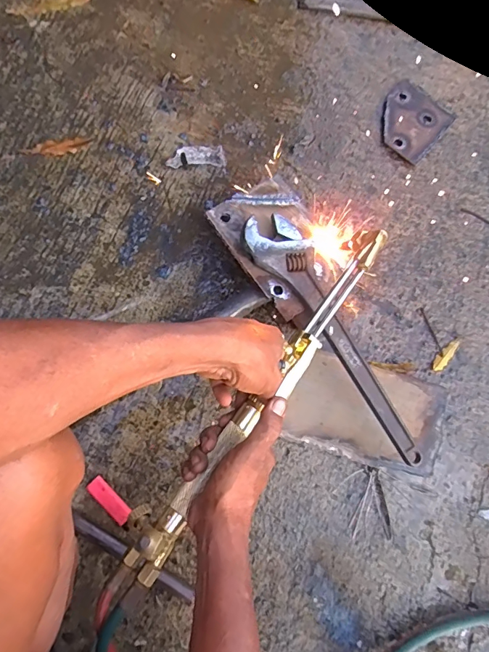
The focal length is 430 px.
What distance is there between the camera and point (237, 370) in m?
0.363

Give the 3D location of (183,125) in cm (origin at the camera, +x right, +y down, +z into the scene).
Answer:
(-9.8, -32.0, 68.8)

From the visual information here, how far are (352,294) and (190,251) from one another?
0.251 metres

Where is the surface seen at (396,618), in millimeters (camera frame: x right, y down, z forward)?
(192, 369, 545)

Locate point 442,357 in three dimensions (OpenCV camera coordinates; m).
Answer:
(0.289, 0.046, 0.629)

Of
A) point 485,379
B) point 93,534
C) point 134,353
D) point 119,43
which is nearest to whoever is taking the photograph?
point 134,353

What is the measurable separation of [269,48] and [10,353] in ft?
2.320

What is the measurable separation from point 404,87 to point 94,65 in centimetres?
51.0

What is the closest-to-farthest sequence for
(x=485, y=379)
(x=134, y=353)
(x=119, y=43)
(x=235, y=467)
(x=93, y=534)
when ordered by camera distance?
(x=134, y=353) → (x=235, y=467) → (x=93, y=534) → (x=485, y=379) → (x=119, y=43)

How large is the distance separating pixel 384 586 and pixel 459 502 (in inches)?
5.81

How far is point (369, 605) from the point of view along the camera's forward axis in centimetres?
54.7

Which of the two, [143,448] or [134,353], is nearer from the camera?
[134,353]

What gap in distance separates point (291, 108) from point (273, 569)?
2.248ft

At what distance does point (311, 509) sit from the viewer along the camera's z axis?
0.573 meters

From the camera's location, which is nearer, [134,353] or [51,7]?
[134,353]

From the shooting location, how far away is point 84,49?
2.293 ft

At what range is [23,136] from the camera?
2.167 feet

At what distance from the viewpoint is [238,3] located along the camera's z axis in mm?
734

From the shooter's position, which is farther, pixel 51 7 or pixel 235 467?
pixel 51 7

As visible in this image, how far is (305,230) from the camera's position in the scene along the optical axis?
0.592 m

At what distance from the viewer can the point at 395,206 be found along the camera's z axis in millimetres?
679

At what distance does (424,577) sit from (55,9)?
1.016 metres

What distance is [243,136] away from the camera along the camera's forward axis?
68.9 cm
